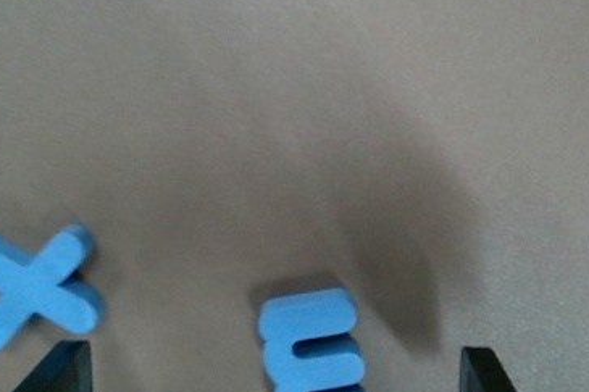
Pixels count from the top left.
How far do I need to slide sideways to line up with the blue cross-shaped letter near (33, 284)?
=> 0.059 m to the left
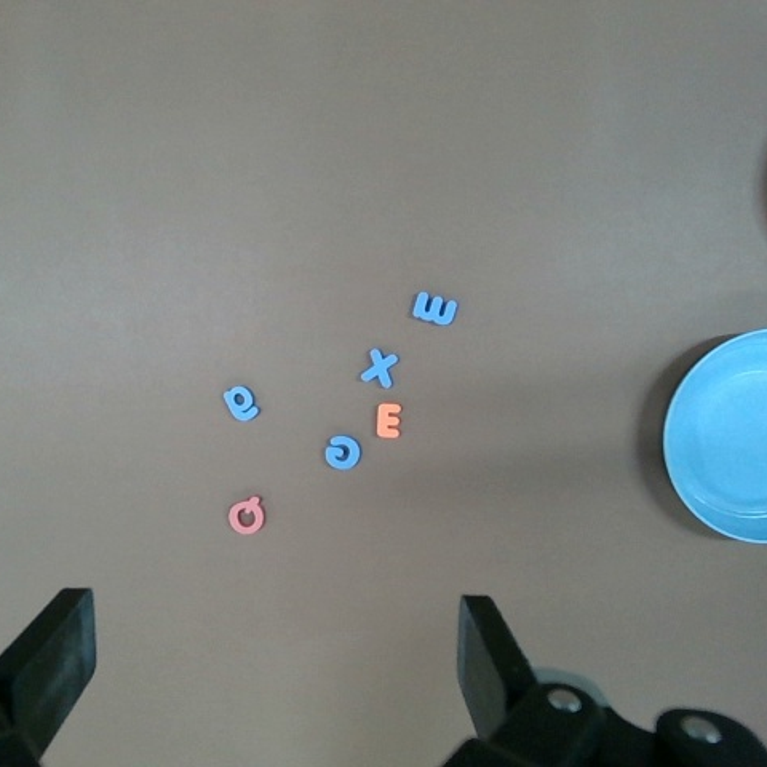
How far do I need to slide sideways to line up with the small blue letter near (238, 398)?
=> 0.064 m to the left
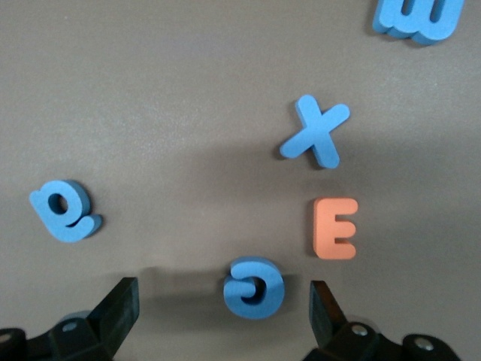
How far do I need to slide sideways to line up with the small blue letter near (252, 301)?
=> 0.016 m to the right
